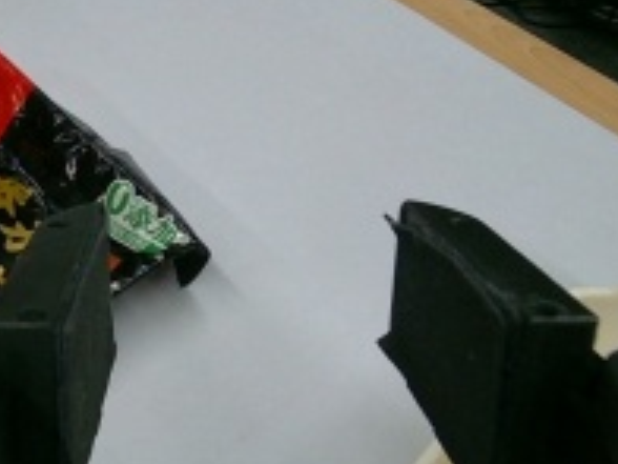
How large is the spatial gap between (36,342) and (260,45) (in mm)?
320

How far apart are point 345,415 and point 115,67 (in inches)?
8.00

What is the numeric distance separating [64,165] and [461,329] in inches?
8.19

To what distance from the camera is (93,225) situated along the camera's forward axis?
3.59 inches

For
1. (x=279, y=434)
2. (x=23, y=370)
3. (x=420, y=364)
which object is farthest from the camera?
(x=279, y=434)

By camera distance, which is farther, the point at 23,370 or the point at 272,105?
the point at 272,105

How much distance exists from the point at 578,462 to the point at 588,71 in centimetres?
40.9

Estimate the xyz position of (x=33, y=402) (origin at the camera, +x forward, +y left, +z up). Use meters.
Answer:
(0.068, 0.028, -0.018)

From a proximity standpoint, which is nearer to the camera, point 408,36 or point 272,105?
point 272,105

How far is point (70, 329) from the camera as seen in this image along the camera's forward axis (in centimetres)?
7.0

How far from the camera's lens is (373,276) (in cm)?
28.2

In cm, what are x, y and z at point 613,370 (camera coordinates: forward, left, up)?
(7.2, -2.9, -1.3)

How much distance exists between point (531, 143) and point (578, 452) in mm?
300

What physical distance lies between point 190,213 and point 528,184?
0.520 feet

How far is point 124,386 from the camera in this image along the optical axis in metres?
0.229

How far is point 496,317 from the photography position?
0.075 metres

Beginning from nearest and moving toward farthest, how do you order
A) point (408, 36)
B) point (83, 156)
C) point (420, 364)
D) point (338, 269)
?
1. point (420, 364)
2. point (83, 156)
3. point (338, 269)
4. point (408, 36)

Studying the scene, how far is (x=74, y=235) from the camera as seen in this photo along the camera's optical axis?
8.8 centimetres

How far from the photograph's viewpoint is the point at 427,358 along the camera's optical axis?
3.64 inches

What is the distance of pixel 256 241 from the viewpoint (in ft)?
0.924

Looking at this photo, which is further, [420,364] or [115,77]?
[115,77]

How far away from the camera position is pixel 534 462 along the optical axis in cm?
7.8

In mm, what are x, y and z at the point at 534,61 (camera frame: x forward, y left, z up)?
(438, -133, 103)
